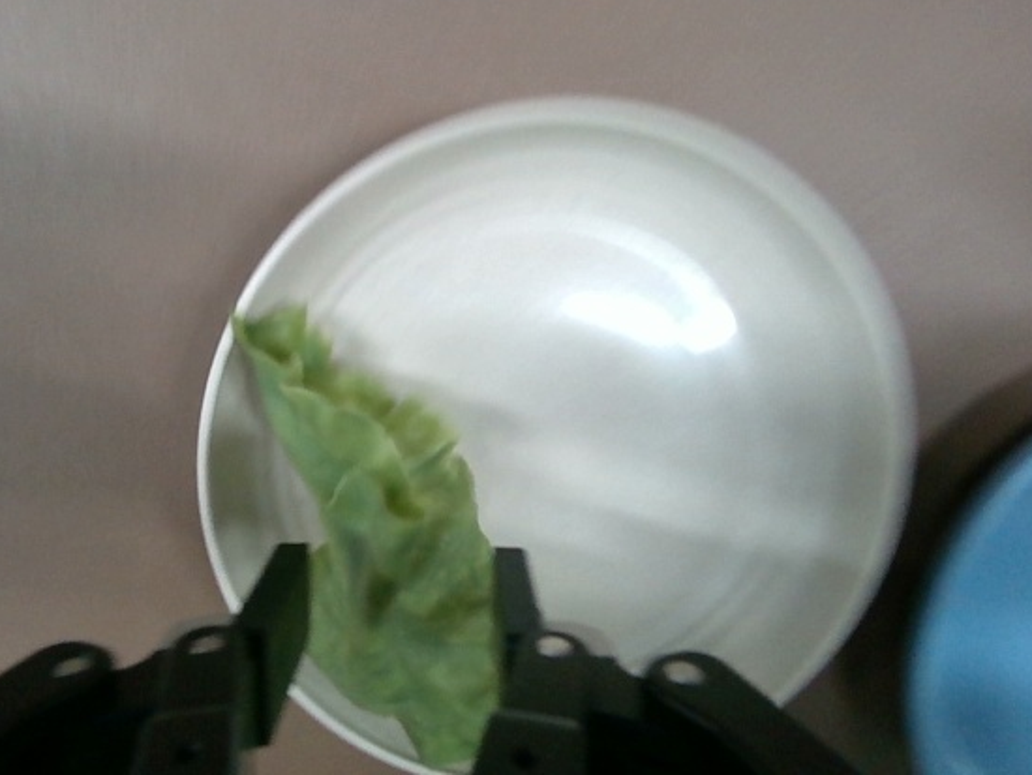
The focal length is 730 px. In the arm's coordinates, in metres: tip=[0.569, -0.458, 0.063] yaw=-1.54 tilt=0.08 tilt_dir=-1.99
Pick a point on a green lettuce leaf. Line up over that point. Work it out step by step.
Green lettuce leaf: pixel (404, 563)
Spot straight below the gripper: (399, 599)
Error right in the image ≈ 0.001 m
Error up in the image ≈ 0.009 m
Image right, in the arm's axes = (cos(yaw), sin(yaw)) = (cos(-1.54), sin(-1.54)) = (0.031, -1.000)
Image up, in the arm's axes = (-sin(yaw), cos(yaw)) = (1.000, 0.031)
Move = error right × image right + error up × image up = 0.001 × (0.031, -1.000) + 0.009 × (1.000, 0.031) = (0.009, -0.001) m
Target = tip + move = (0.569, -0.458) + (0.009, -0.001) = (0.578, -0.459) m
Distance to move = √(0.009² + (-0.001)²) = 0.009 m
Lined up before the move (within 0.02 m)? 0.009 < 0.02, so yes
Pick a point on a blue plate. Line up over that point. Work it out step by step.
Blue plate: pixel (974, 661)
Spot straight below the gripper: (399, 599)
Error right in the image ≈ 0.190 m
Error up in the image ≈ -0.059 m
Image right, in the arm's axes = (cos(yaw), sin(yaw)) = (cos(-1.54), sin(-1.54)) = (0.031, -1.000)
Image up, in the arm's axes = (-sin(yaw), cos(yaw)) = (1.000, 0.031)
Move = error right × image right + error up × image up = 0.190 × (0.031, -1.000) + (-0.059) × (1.000, 0.031) = (-0.053, -0.192) m
Target = tip + move = (0.569, -0.458) + (-0.053, -0.192) = (0.516, -0.650) m
Distance to move = √((-0.053)² + (-0.192)²) = 0.199 m
Lined up before the move (within 0.02 m)? 0.199 ≥ 0.02, so no
